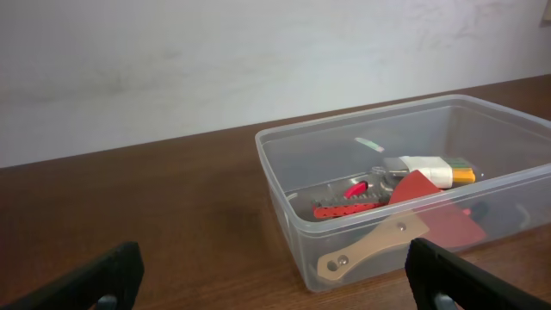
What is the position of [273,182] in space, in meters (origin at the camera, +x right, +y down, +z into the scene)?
(-0.003, 0.025, 0.267)

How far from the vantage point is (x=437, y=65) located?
0.674 m

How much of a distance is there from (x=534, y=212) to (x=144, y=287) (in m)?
0.414

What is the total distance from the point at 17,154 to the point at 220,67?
44.2cm

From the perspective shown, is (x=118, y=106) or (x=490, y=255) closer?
(x=490, y=255)

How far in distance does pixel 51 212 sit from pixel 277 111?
0.447 meters

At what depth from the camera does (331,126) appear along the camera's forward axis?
1.233 ft

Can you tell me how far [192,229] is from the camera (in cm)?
35.9

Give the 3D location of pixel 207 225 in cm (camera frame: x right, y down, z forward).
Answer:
(-8.9, 9.0, 36.2)

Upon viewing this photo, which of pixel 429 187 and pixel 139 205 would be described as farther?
pixel 139 205

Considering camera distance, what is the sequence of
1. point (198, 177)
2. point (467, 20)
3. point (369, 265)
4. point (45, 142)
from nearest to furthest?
point (369, 265) → point (198, 177) → point (45, 142) → point (467, 20)

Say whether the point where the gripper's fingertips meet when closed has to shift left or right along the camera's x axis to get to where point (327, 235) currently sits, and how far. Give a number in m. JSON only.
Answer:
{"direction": "right", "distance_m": 0.039}

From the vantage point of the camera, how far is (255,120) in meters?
0.636

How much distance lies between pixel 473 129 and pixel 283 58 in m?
0.367

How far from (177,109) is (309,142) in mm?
335

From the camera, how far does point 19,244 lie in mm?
362

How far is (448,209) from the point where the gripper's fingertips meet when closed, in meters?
0.205

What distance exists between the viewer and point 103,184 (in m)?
0.469

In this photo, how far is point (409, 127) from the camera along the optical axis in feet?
1.338

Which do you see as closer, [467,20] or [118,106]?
[118,106]

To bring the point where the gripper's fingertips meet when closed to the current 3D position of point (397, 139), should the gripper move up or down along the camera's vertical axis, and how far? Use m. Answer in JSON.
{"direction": "up", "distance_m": 0.057}

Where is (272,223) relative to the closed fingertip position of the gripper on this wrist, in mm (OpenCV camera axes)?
(-4, 52, 261)

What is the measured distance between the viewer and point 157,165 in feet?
1.670

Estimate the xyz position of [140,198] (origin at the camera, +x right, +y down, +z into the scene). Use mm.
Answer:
(-208, 66, 427)

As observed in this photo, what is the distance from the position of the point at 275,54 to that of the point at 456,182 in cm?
40.6

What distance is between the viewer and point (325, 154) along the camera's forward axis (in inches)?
15.48

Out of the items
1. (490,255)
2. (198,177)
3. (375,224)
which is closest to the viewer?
(375,224)
